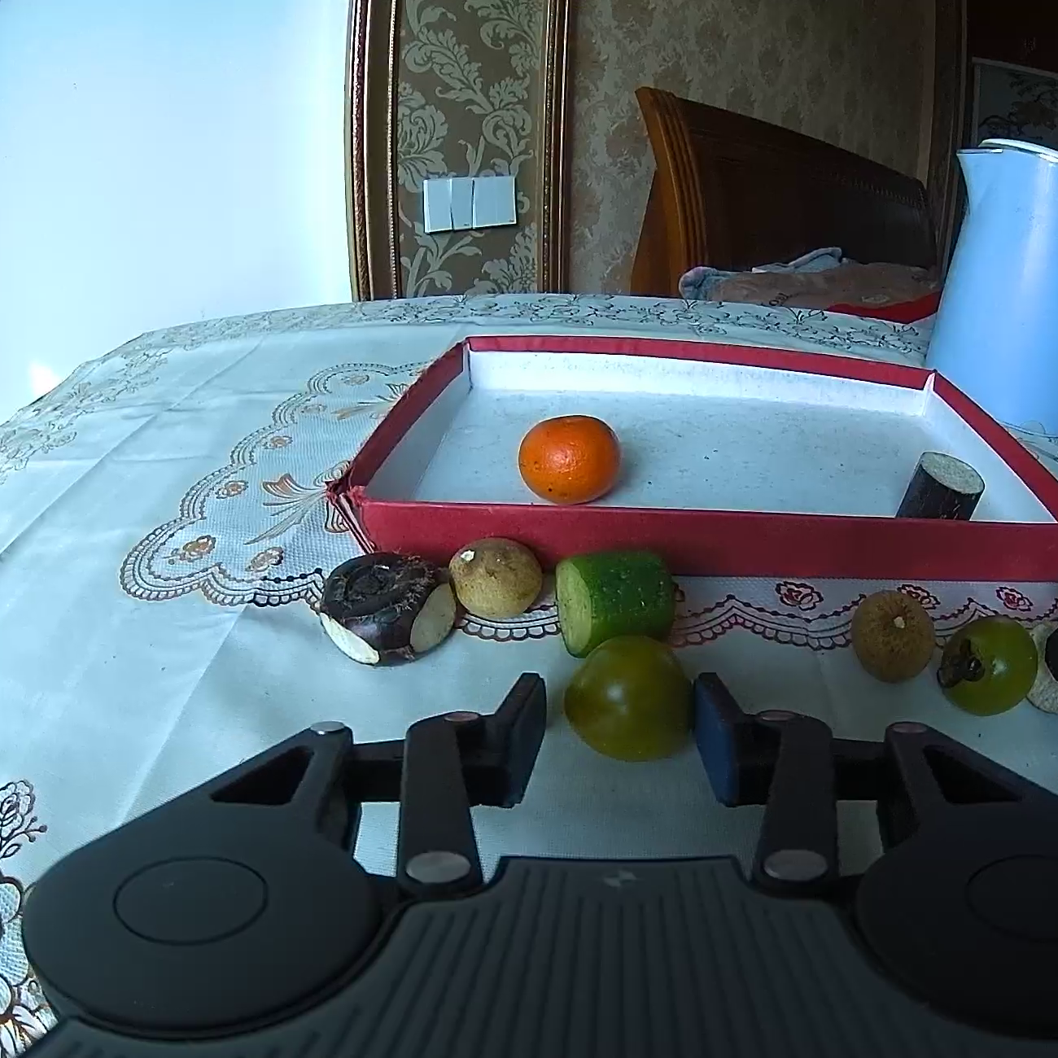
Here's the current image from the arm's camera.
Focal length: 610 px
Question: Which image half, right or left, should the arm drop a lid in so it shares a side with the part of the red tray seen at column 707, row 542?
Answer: right

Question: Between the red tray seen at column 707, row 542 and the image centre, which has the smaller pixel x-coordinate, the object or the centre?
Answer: the centre

